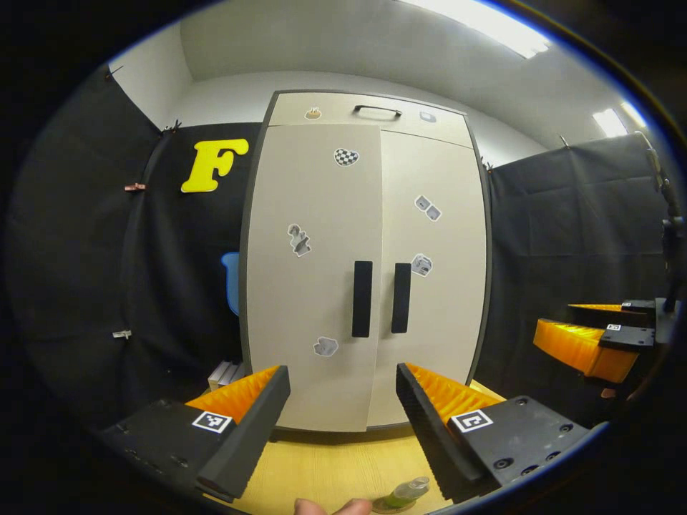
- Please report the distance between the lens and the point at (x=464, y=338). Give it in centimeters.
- 41.5 cm
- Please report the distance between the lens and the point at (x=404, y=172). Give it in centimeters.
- 41.0 cm
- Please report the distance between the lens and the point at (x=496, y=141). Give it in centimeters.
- 132.0 cm
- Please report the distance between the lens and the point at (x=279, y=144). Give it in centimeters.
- 41.5 cm
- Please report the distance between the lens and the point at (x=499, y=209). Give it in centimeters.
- 111.6 cm
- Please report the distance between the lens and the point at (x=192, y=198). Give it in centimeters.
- 82.5 cm
